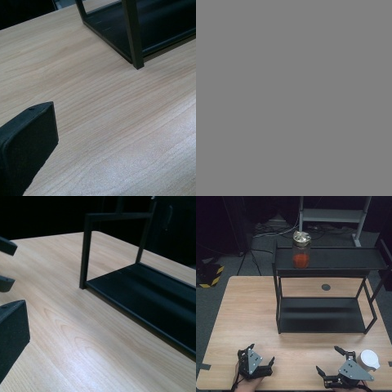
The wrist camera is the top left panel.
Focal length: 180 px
Question: In terms of depth, which comes first from the camera: the spot at pixel x=151, y=157 or the spot at pixel x=152, y=91? Answer in a sentence.
Answer: When the spot at pixel x=151, y=157 and the spot at pixel x=152, y=91 are compared by distance to the camera, the closer is the spot at pixel x=151, y=157.

Question: distance from camera to the spot at pixel x=140, y=185? Answer in a sentence.
Answer: Judging by eye, the spot at pixel x=140, y=185 is 0.098 m from the camera.

Question: Now determine: the rack at x=133, y=34 or the spot at pixel x=173, y=132, which is farther from the camera? Answer in a sentence.
Answer: Between the rack at x=133, y=34 and the spot at pixel x=173, y=132, the object deeper in the scene is the rack at x=133, y=34.

Question: How far away from the viewer does the spot at pixel x=105, y=123 sit? Answer in a sentence.
Answer: From where the picture was taken, the spot at pixel x=105, y=123 is about 0.139 m away.

Question: How far off is the spot at pixel x=20, y=106 from whoever took this picture? Answer in a sentence.
Answer: The distance from the camera to the spot at pixel x=20, y=106 is 0.185 m.

